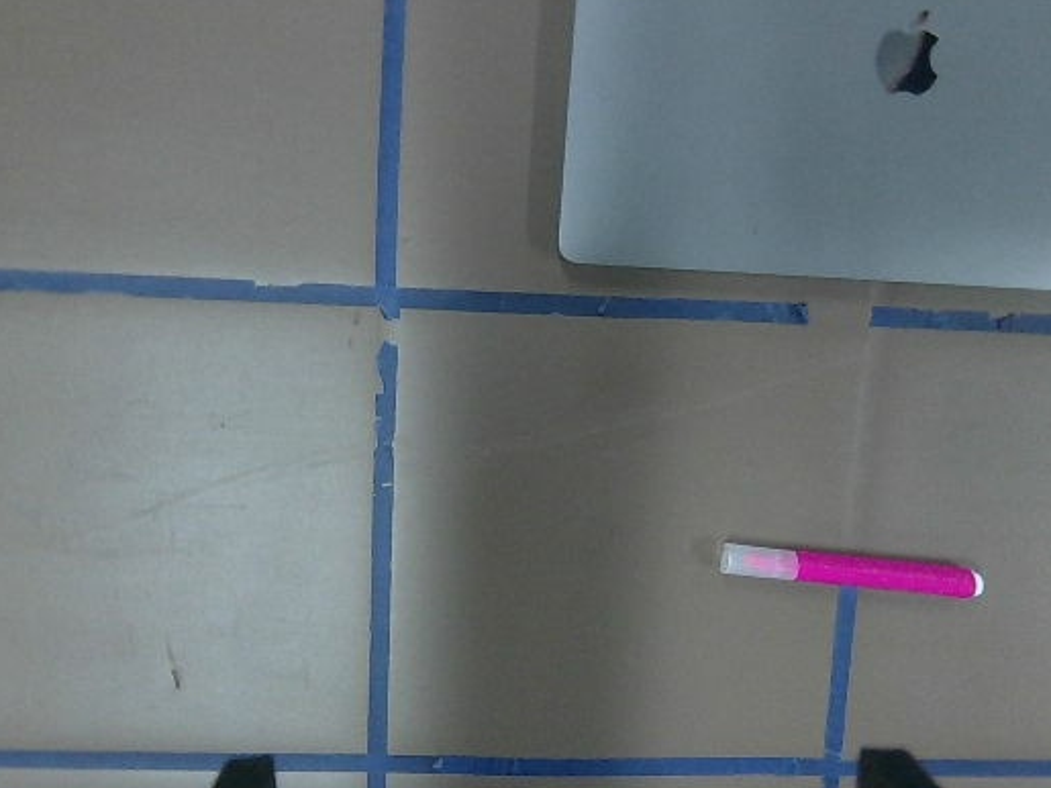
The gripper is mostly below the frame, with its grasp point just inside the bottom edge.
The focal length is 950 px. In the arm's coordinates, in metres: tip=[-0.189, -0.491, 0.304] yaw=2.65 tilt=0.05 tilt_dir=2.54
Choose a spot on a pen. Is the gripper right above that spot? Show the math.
Pen: pixel (852, 572)
Where the gripper would land: (485, 476)
Error right in the image ≈ 0.183 m
Error up in the image ≈ -0.054 m
Image right, in the arm's axes = (cos(yaw), sin(yaw)) = (cos(2.65), sin(2.65)) = (-0.882, 0.472)
Image up, in the arm's axes = (-sin(yaw), cos(yaw)) = (-0.472, -0.882)
Move = error right × image right + error up × image up = 0.183 × (-0.882, 0.472) + (-0.054) × (-0.472, -0.882) = (-0.136, 0.134) m
Target = tip + move = (-0.189, -0.491) + (-0.136, 0.134) = (-0.325, -0.357) m
Distance to move = √((-0.136)² + 0.134²) = 0.191 m
Lined up (within 0.02 m)? 0.191 ≥ 0.02, so no
